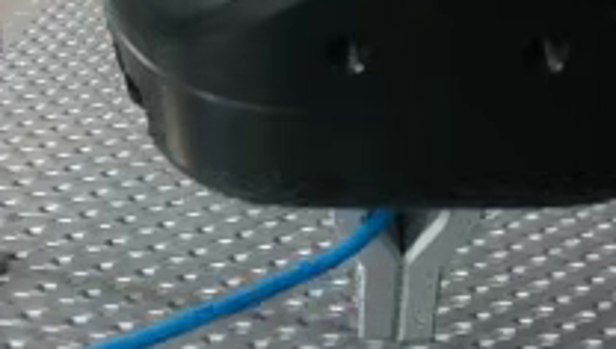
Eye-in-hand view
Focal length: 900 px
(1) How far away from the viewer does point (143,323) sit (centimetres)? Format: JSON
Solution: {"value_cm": 39}
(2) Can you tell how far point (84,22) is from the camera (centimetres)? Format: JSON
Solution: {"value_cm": 66}
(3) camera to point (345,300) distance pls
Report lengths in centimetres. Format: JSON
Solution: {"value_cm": 42}
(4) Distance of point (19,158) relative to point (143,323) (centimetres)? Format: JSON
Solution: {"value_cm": 15}
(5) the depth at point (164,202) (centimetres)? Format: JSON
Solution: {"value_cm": 48}
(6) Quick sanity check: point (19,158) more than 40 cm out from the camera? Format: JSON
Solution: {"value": true}
